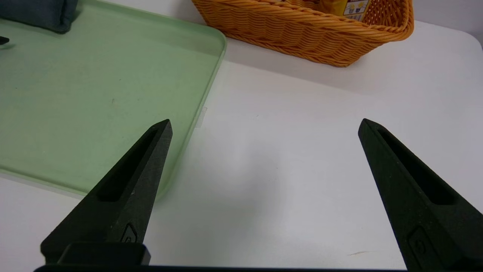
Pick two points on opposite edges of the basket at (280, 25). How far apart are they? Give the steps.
Physical size ≈ 23.7 cm
Edges: (224, 33), (411, 33)
Apparent size = 411 − 224 = 187 px
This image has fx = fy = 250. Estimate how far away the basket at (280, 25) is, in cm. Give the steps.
Distance = focal length × physical size ÷ apparent size = 250 × 23.7 ÷ 187 = 31.7 cm
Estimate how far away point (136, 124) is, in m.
0.283
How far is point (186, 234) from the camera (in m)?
0.233
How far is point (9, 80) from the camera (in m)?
0.297
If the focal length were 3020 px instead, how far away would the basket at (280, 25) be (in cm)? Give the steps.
Distance = focal length × physical size ÷ apparent size = 3020 × 23.7 ÷ 187 = 382.7 cm
